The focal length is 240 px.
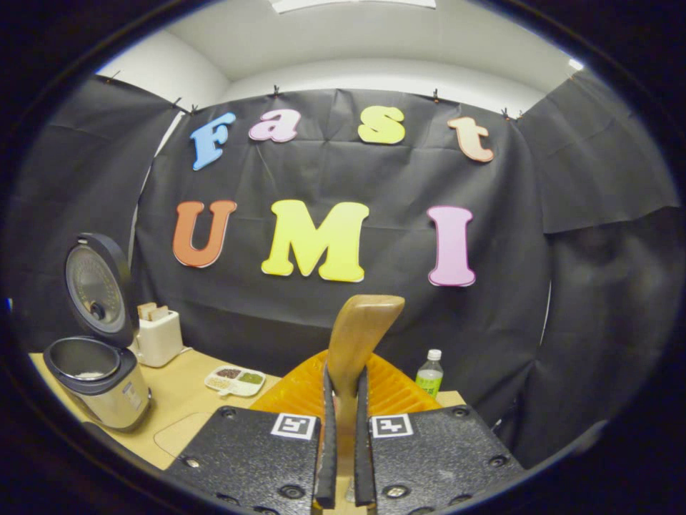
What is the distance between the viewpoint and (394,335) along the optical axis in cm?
69.3

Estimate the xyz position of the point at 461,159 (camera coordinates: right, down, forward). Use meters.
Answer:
(0.461, -0.434, 0.736)

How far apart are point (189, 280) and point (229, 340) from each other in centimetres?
30.6

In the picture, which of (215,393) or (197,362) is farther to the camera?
(197,362)

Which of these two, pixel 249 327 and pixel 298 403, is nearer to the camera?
pixel 298 403

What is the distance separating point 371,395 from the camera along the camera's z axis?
87 mm

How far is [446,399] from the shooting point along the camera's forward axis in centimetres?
48.7

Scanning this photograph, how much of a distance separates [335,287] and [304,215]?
0.990 feet

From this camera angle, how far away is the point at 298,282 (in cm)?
74.9

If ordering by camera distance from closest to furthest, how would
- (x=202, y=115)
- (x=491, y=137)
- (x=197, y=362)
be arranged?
(x=197, y=362)
(x=491, y=137)
(x=202, y=115)

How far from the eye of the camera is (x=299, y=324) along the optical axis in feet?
2.365

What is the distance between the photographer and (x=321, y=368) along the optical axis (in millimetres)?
114

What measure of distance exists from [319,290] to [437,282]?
1.257ft

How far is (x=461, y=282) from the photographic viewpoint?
0.664 metres

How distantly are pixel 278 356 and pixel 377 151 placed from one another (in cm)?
92.2

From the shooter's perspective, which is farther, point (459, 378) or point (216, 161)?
point (216, 161)

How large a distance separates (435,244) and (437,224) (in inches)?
3.14

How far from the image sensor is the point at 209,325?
2.386 ft

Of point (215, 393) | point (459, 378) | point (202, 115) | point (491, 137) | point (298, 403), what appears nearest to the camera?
point (298, 403)

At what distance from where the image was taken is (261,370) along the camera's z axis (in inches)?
27.99

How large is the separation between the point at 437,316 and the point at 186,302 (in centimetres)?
92.7

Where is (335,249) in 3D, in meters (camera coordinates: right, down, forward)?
(-0.025, -0.031, 0.758)

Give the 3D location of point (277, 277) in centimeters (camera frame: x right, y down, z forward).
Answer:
(-22.1, 7.8, 75.5)
